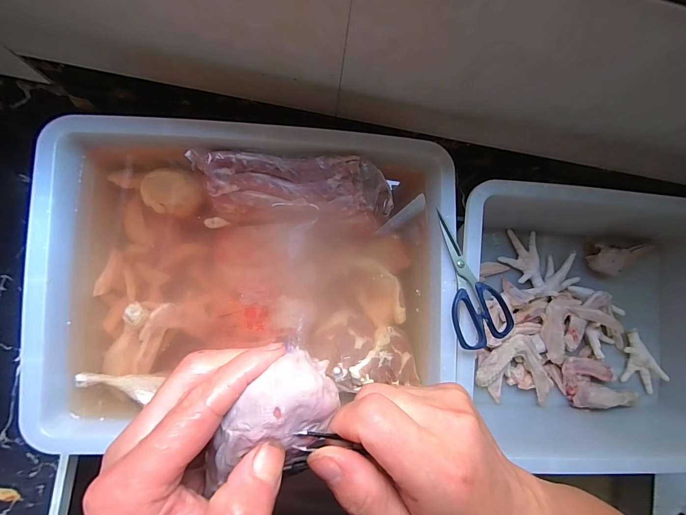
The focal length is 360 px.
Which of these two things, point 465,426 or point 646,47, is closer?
point 465,426

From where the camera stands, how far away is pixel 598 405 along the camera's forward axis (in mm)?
537

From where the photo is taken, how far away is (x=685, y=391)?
56.3 centimetres

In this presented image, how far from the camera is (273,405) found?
15.6cm

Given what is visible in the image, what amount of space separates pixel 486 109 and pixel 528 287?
31.1 centimetres

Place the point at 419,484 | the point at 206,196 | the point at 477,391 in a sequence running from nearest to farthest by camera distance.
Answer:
the point at 419,484, the point at 206,196, the point at 477,391

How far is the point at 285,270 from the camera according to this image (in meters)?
0.501

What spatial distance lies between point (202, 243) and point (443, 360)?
37.4 centimetres

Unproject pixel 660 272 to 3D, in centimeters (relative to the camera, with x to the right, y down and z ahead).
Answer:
(55.8, 2.6, 59.6)

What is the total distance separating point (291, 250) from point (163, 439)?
0.361 meters

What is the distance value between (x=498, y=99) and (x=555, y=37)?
0.359 ft

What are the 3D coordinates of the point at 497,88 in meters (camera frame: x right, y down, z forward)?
(0.185, -0.199, 0.421)

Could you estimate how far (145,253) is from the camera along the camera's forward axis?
19.97 inches

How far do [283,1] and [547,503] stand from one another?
42.1 centimetres

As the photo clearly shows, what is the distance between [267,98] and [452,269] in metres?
0.335

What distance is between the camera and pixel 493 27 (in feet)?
1.094

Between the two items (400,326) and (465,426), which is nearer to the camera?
(465,426)

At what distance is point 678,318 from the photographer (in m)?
0.574

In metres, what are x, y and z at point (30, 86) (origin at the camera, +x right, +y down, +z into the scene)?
(-0.435, -0.238, 0.542)

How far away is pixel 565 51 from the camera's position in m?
0.350

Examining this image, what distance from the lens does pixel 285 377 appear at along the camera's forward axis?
0.161 m

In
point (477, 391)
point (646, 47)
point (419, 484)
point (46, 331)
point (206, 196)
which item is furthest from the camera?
point (477, 391)
